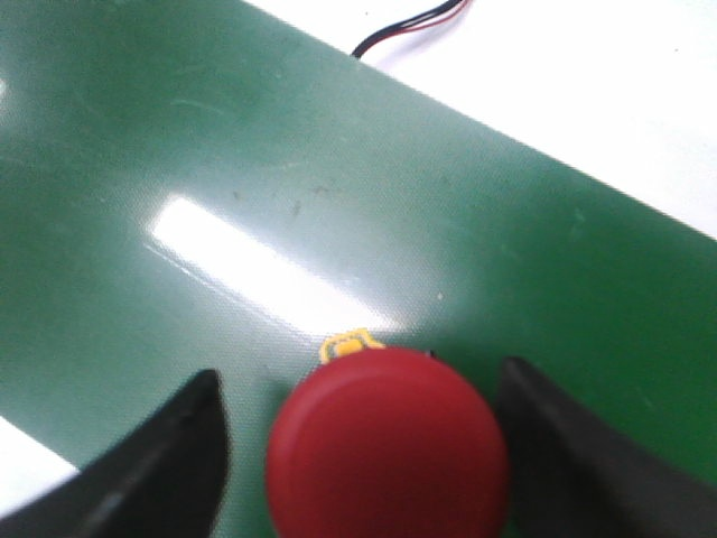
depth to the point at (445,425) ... 10 centimeters
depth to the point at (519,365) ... 11 centimeters
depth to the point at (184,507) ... 9 centimeters
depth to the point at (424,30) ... 26 centimeters
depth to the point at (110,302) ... 17 centimeters
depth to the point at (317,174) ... 17 centimeters
